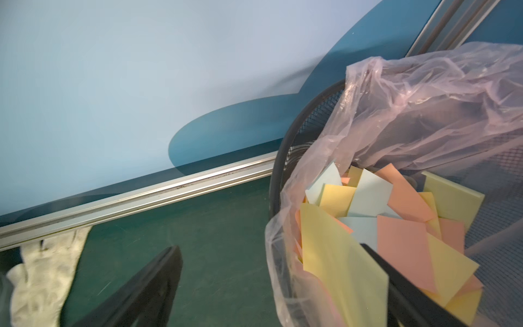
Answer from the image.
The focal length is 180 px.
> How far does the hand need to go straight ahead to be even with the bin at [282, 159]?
About 2.4 in along the axis.
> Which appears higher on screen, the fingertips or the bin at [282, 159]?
In the picture, the bin at [282, 159] appears higher than the fingertips.
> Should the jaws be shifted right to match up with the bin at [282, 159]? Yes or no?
Yes.
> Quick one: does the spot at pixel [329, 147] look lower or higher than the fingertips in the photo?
In the photo, the spot at pixel [329, 147] appears higher than the fingertips.
